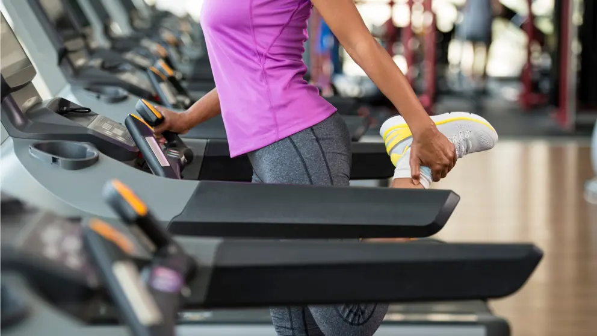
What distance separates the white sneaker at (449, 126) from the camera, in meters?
Around 2.65 metres.

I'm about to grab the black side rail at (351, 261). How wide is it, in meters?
Around 0.10 metres.

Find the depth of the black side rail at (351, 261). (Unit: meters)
Around 2.07 metres.

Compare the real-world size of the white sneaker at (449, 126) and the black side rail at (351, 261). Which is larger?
The black side rail.

